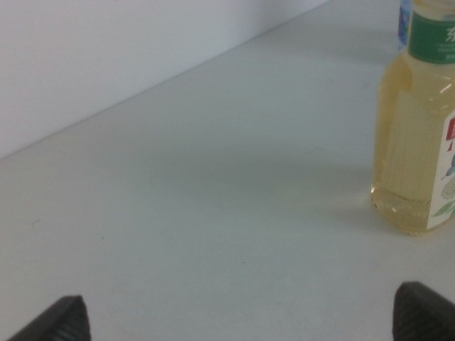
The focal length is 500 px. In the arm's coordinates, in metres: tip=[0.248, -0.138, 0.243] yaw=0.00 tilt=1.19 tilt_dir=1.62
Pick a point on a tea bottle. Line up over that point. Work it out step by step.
Tea bottle: pixel (433, 125)
Spot straight below the gripper: below the image
Error right in the image ≈ 0.108 m
Error up in the image ≈ 0.178 m
Image right, in the arm's axes = (cos(yaw), sin(yaw)) = (cos(0.00), sin(0.00)) = (1.000, 0.000)
Image up, in the arm's axes = (-sin(yaw), cos(yaw)) = (0.000, 1.000)
Move = error right × image right + error up × image up = 0.108 × (1.000, 0.000) + 0.178 × (0.000, 1.000) = (0.108, 0.178) m
Target = tip + move = (0.248, -0.138) + (0.108, 0.178) = (0.356, 0.040) m
Length of the move = √(0.108² + 0.178²) = 0.208 m
Lined up already (within 0.02 m)? 0.208 ≥ 0.02, so no
